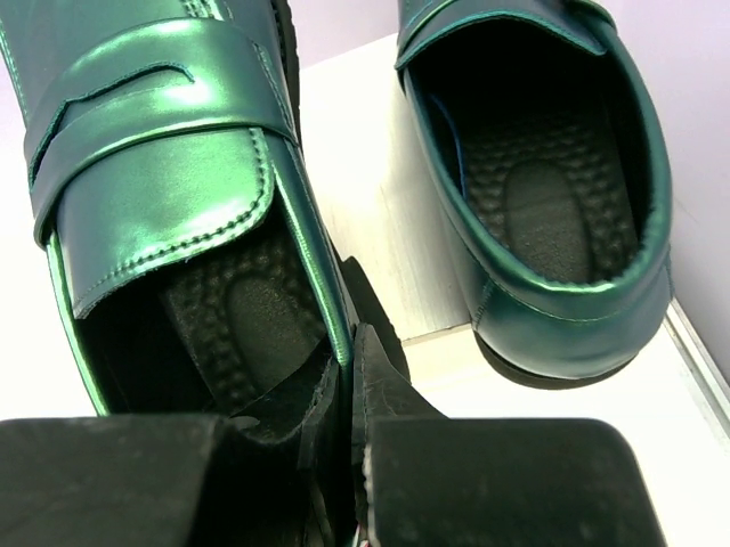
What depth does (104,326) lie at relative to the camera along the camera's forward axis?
13.9 centimetres

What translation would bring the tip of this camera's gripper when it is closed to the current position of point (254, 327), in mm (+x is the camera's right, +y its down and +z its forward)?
(-37, 0, 18)

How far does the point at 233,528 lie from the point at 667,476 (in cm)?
57.6

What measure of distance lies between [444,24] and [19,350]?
86.0 centimetres

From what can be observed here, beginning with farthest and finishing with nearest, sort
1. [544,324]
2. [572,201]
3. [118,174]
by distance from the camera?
[572,201] > [544,324] > [118,174]

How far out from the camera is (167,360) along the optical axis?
0.524 ft

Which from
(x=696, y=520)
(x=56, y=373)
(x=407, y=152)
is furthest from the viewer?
(x=56, y=373)

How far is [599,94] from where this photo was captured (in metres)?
0.19

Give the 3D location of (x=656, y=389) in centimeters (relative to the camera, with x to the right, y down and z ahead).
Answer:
(32.2, 12.5, 49.7)

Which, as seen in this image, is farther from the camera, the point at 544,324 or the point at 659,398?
the point at 659,398

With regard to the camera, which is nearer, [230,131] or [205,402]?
[230,131]

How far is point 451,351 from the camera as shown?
0.51 meters

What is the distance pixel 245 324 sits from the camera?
6.62 inches

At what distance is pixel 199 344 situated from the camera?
0.17 m

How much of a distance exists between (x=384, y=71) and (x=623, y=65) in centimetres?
15.6

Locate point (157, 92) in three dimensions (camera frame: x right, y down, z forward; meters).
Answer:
(-0.054, -0.047, 0.114)

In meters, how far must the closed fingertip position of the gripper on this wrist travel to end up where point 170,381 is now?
0.07

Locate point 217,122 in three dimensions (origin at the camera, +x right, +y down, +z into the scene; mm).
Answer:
(-38, -39, 113)

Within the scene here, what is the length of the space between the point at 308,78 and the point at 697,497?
1.787 ft

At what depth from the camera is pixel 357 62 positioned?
11.52 inches

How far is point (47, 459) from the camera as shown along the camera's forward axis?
32 millimetres

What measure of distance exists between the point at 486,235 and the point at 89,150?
111mm

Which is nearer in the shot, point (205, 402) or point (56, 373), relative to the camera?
point (205, 402)

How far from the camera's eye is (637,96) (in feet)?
0.50

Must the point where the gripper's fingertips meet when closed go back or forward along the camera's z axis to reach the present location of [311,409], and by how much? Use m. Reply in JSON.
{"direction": "back", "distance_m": 0.069}

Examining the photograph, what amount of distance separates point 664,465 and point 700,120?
0.35 metres

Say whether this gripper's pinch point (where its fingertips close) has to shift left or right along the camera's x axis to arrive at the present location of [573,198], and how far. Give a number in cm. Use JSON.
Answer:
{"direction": "right", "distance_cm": 9.4}
